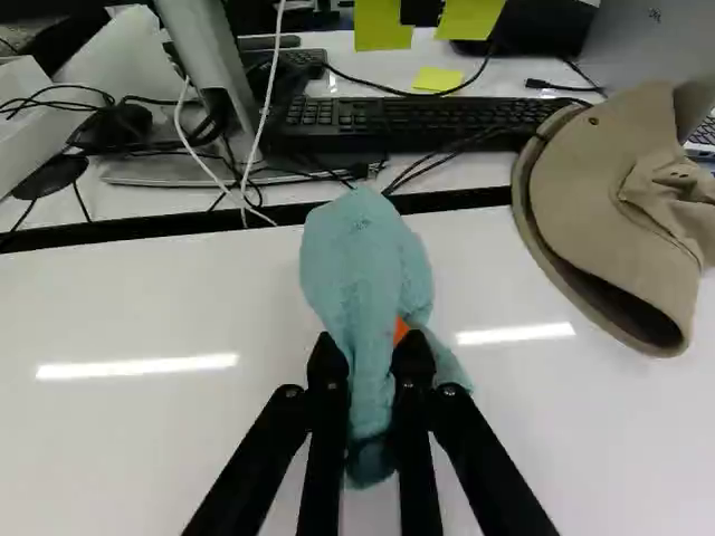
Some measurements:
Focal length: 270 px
What's the z-distance of the tan cap at <609, 212> from the camera?
A) 25.3cm
B) 12.6cm
C) 3.1cm
D) 6.3cm
A

Camera distance of the spot at <80, 217>?
A) 27.4cm
B) 53.2cm
A

What depth would a depth sensor at the camera report for the spot at <545, 313>?
A) 10.3cm
B) 22.0cm
B

How far back from the lens is the spot at <223, 72>?
A) 12.7cm
B) 6.9cm
C) 23.4cm
C

